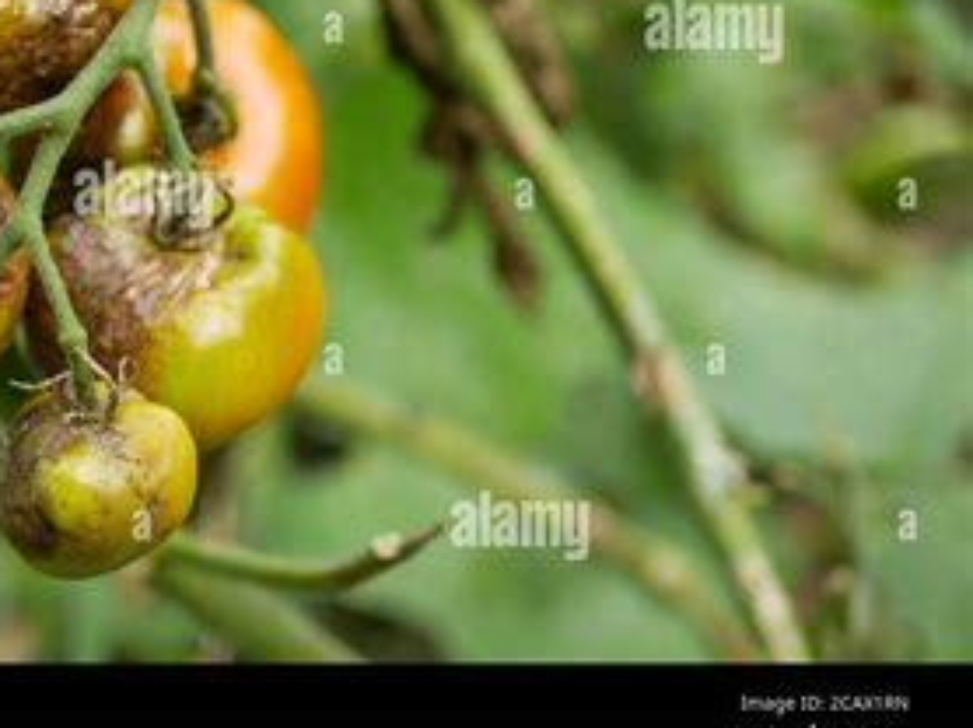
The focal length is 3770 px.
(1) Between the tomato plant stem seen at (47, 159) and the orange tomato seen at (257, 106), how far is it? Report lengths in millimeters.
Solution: 93
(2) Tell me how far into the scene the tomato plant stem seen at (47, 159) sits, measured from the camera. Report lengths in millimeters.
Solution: 687
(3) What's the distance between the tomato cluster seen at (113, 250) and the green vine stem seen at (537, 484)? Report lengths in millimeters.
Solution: 402
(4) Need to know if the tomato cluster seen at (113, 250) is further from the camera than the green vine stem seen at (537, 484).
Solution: no
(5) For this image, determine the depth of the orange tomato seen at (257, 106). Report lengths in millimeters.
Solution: 770
